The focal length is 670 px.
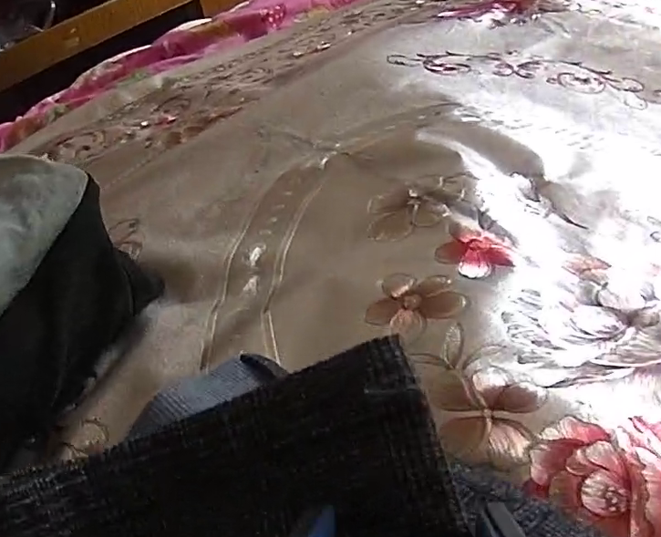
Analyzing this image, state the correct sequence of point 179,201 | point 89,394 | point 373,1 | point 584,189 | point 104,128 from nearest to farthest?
point 89,394 → point 584,189 → point 179,201 → point 104,128 → point 373,1

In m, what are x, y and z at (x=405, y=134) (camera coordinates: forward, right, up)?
(0.418, 0.045, 0.084)

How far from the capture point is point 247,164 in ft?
1.452

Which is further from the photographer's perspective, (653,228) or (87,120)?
(87,120)

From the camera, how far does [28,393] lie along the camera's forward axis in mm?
288

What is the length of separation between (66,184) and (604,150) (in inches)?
12.09

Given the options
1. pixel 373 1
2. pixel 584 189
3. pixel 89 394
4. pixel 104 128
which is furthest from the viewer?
pixel 373 1

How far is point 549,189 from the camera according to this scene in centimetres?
35.4

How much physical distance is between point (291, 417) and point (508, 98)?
0.365m

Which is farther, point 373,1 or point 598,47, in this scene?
point 373,1

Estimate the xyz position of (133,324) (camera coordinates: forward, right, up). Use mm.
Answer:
(338, -101, -27)

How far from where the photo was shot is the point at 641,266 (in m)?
0.298

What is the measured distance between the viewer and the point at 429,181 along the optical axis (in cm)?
37.0

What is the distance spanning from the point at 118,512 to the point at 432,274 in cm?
19.5

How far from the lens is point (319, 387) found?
149mm

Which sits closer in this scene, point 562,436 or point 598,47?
point 562,436

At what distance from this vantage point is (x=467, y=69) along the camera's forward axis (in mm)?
495

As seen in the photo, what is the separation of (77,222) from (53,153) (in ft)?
0.974

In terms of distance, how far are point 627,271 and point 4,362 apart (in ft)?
0.959

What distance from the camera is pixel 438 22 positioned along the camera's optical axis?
59.5cm

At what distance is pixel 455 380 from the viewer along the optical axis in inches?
9.83

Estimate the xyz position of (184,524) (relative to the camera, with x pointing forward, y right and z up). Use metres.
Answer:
(0.141, -0.033, -0.056)

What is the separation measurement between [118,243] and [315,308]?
163 mm
